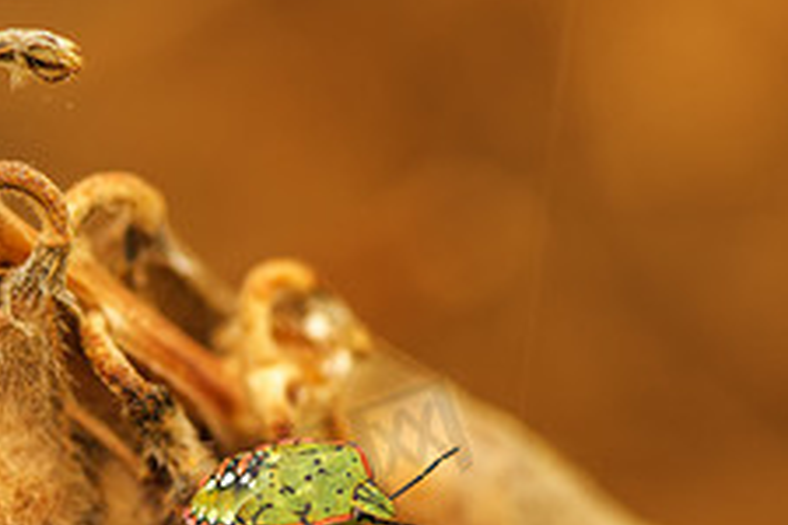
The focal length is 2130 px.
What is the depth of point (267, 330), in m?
0.107
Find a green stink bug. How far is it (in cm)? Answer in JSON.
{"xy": [295, 498], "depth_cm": 8.9}
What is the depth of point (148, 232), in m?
0.107
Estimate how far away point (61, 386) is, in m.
0.099
